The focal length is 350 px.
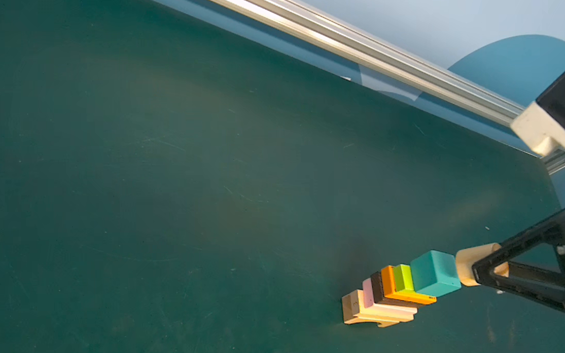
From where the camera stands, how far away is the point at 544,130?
22.5 centimetres

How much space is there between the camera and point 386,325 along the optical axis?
39.9cm

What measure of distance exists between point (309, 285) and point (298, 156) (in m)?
0.168

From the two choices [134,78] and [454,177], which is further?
[454,177]

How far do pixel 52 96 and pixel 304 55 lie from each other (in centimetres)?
35.5

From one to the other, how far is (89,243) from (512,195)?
2.389 feet

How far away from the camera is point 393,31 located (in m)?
0.560

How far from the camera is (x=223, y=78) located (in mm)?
484

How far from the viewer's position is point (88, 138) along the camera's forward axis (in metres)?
0.360

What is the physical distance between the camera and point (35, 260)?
0.287 meters

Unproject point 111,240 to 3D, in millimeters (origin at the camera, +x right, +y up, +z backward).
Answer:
(-162, -58, -322)

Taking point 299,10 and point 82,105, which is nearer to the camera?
point 82,105

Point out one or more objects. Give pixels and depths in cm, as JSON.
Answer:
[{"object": "tan short cylinder", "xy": [467, 261], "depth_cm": 27.9}, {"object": "teal cube", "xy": [435, 273], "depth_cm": 30.6}]

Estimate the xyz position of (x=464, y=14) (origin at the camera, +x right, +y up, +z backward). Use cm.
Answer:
(26.7, 21.7, -54.5)

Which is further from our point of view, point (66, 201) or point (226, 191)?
point (226, 191)

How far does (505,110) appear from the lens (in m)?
0.656

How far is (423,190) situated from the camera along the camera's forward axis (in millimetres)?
567

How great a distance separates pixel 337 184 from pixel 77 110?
0.323 meters
